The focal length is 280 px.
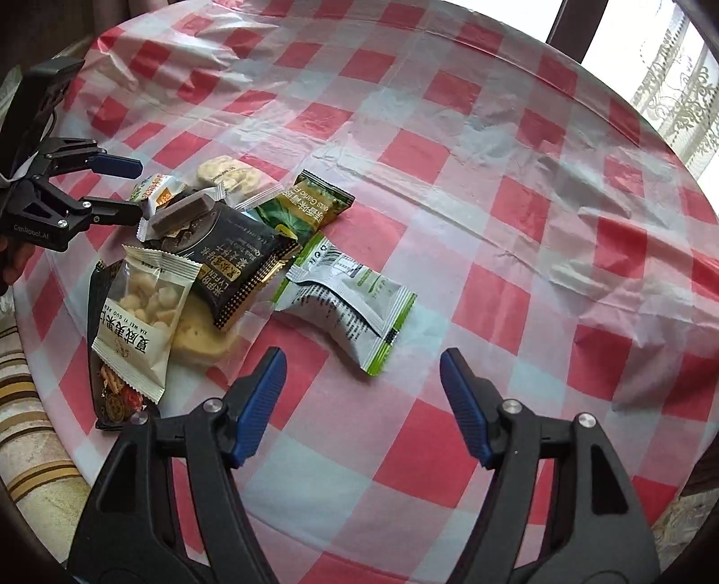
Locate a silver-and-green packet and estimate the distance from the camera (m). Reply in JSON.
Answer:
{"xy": [351, 296], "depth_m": 0.148}

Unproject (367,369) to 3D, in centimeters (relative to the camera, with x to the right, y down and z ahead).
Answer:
(0.2, 4.8, 14.3)

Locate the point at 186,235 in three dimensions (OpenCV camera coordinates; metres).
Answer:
(-0.115, -0.028, 0.151)

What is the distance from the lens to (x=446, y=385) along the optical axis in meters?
0.107

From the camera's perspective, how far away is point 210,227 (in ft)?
0.501

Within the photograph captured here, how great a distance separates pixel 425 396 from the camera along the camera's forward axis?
0.148m

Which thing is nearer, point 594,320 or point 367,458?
point 367,458

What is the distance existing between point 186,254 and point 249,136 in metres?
0.168

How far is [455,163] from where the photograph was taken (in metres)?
0.236

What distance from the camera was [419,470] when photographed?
12.6cm

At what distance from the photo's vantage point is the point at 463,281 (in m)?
0.188

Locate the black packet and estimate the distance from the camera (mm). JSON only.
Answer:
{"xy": [242, 260], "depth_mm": 135}

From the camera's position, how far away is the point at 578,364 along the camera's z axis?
0.165 m

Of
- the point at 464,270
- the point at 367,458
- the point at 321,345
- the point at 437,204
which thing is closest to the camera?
the point at 367,458

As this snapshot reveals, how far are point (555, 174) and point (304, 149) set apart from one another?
25.5 cm

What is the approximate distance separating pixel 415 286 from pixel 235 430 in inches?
5.60

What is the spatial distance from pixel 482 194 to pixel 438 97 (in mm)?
132

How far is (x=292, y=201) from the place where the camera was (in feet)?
0.603

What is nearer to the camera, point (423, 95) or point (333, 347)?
point (333, 347)
